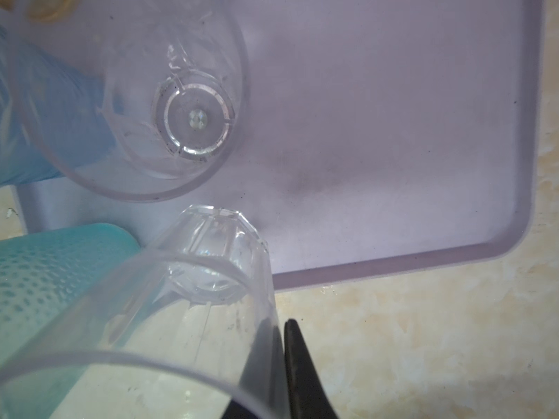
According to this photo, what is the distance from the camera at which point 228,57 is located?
16.3 centimetres

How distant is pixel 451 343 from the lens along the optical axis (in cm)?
22.3

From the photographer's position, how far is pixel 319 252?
0.638ft

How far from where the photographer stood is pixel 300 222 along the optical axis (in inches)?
7.42

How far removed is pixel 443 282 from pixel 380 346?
0.077 m

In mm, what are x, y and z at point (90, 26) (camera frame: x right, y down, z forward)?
(-128, -116, 153)

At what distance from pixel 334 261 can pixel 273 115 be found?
0.120 metres

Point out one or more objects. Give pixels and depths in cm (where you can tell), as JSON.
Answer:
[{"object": "teal glass", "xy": [24, 276]}, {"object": "clear glass", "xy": [154, 308]}, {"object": "tray", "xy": [423, 263], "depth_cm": 19.4}]

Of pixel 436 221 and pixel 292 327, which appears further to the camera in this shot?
pixel 436 221

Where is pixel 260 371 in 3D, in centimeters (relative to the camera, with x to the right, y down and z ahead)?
(-0.6, 4.4, 7.0)

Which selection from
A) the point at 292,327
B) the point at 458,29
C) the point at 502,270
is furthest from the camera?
the point at 502,270

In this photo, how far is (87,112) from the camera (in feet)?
0.439

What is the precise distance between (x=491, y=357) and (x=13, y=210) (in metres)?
0.421

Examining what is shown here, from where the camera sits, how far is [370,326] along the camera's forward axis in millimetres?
214

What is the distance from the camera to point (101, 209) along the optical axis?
175mm

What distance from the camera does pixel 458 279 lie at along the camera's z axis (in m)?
0.211

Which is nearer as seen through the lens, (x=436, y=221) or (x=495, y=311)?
(x=436, y=221)

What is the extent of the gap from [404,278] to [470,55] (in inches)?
6.75
